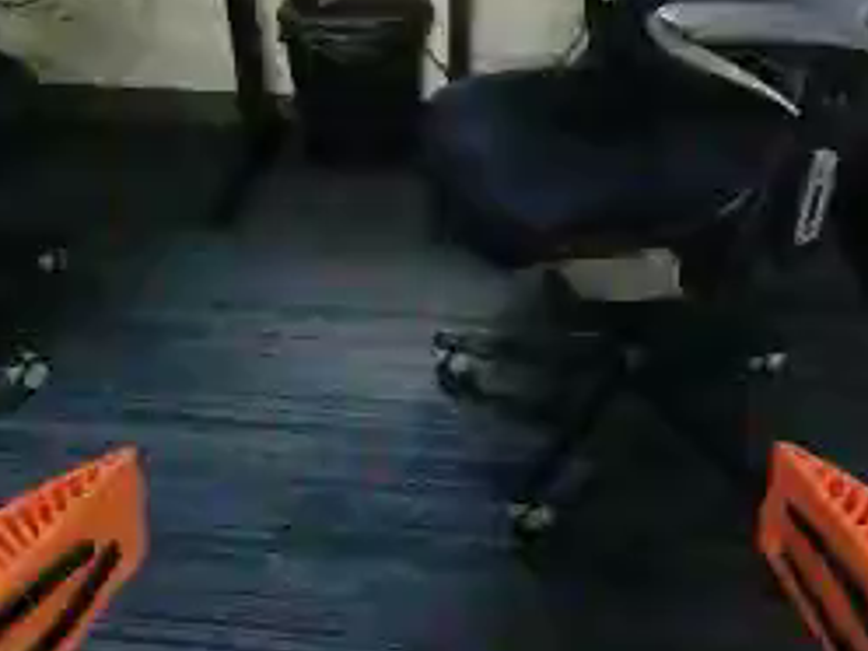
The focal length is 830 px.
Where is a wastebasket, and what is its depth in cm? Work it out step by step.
Location: (351, 36)
Opposite edges: (295, 77), (421, 77)
Span in the image = 421 − 295 = 126 px
Actual span ≈ 32.3 cm
Depth = focal length × actual span / span in the image = 830 × 32.3 / 126 = 212.8 cm
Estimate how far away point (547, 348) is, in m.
1.600
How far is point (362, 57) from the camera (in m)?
2.092
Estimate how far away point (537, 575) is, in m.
1.200
